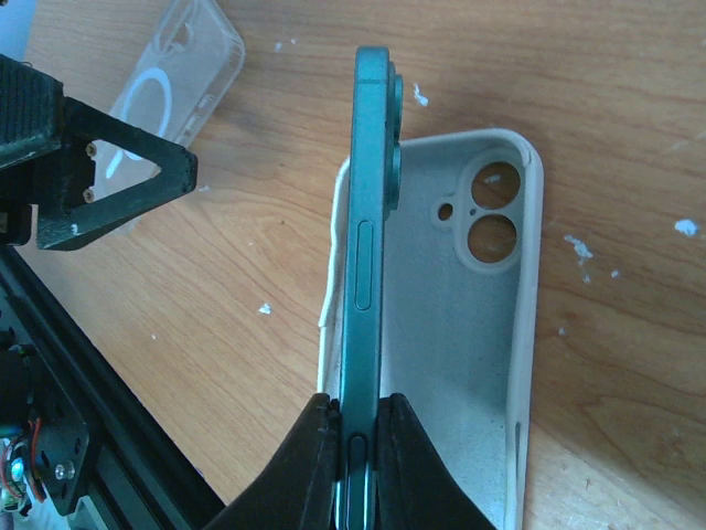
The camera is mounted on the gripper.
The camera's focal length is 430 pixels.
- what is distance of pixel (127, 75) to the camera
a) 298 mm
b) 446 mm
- a)
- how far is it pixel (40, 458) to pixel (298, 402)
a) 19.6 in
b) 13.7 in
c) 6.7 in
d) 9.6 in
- d)
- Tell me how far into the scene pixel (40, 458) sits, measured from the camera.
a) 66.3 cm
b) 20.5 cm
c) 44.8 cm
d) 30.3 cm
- d)
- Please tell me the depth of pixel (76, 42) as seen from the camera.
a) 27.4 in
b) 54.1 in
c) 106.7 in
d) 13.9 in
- d)
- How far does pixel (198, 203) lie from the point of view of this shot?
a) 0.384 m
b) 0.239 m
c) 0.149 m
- b)
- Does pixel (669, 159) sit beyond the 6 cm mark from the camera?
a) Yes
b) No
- a)
